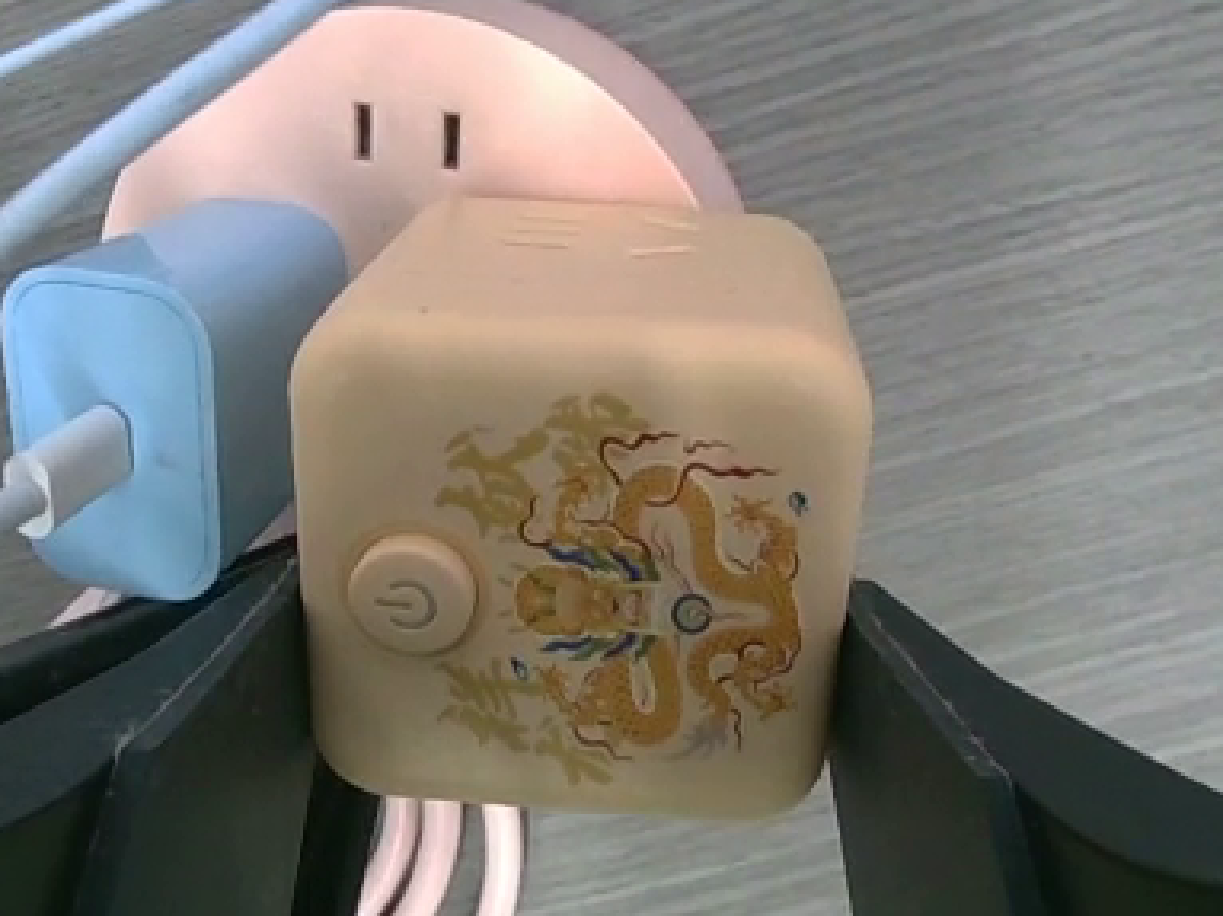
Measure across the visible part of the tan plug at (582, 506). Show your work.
True span ≈ 5.5 cm
Opposite edges: (298, 491), (856, 521)
Span in the image = sqrt((856 - 298)^2 + (521 - 491)^2) = 559 px
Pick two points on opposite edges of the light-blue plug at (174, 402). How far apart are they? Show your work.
True span ≈ 5.0 cm
Opposite edges: (174, 215), (174, 598)
Span in the image = 598 - 215 = 383 px
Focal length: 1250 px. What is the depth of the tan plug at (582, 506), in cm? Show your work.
Distance = focal length * true span / span in the image = 1250 * 5.5 / 559 = 12.3 cm
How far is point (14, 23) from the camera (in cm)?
24.3
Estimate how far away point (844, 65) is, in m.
0.228
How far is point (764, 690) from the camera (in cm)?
12.4
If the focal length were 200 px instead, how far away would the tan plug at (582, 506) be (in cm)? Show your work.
Distance = focal length * true span / span in the image = 200 * 5.5 / 559 = 2.0 cm
